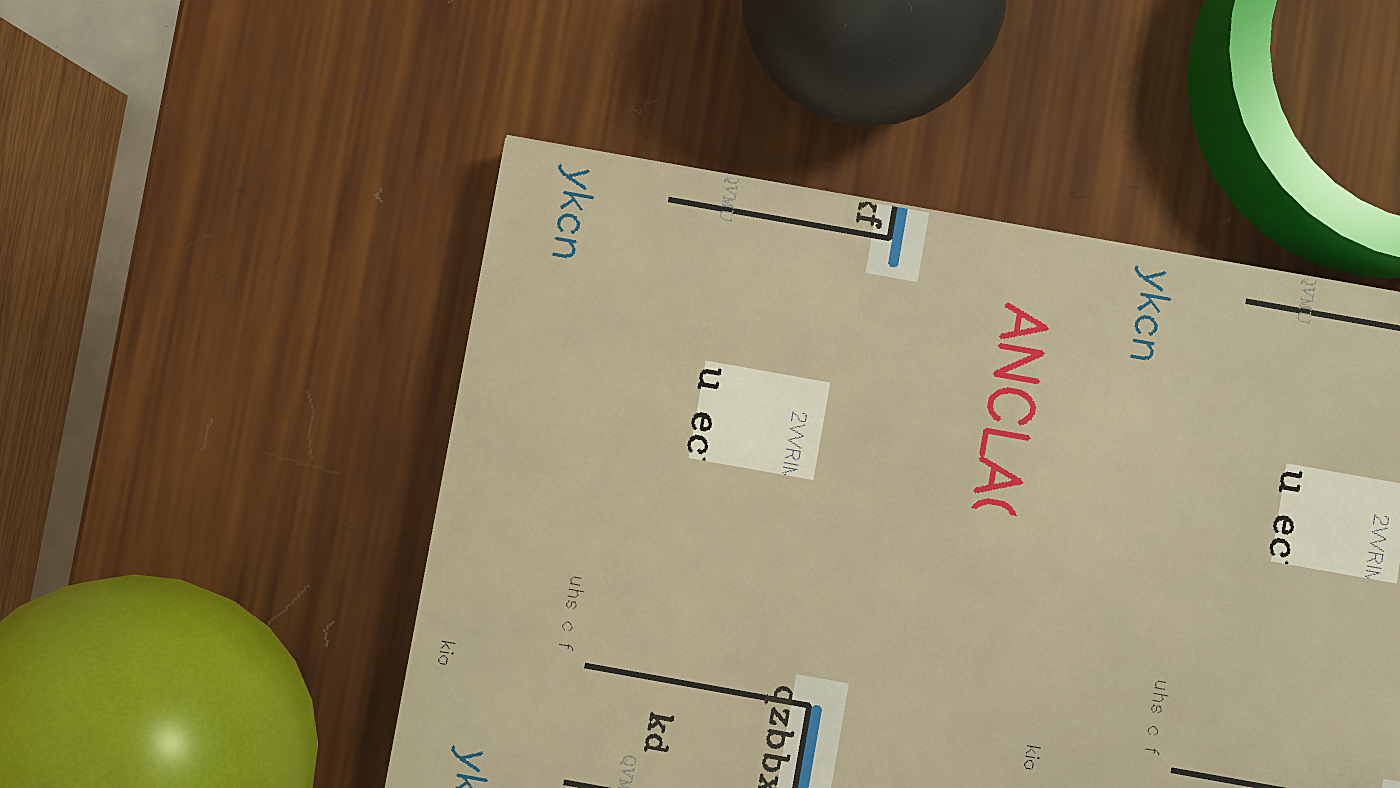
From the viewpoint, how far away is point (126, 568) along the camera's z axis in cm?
29.5

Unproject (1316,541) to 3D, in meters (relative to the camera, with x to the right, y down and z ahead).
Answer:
(0.136, 0.033, 0.280)

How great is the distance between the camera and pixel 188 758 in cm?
23.2

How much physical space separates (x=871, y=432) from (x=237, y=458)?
5.79 inches

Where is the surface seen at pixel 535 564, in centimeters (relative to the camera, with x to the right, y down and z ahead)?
(-3.6, 3.8, 27.9)

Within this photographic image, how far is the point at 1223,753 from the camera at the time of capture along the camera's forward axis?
0.278 meters

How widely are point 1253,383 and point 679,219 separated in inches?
5.22

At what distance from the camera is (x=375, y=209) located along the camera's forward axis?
299 mm

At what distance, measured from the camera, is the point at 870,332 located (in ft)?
0.924

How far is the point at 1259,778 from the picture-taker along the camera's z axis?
10.93 inches

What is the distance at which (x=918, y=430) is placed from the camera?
0.921 feet

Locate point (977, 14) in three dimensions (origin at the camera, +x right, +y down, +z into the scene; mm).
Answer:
(56, -76, 254)

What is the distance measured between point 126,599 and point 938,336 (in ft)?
0.579

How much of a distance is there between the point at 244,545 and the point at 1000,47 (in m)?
0.213

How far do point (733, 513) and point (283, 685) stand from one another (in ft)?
0.328

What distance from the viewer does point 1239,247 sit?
29.9cm

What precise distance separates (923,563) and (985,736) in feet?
0.131

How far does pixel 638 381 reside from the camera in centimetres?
28.1
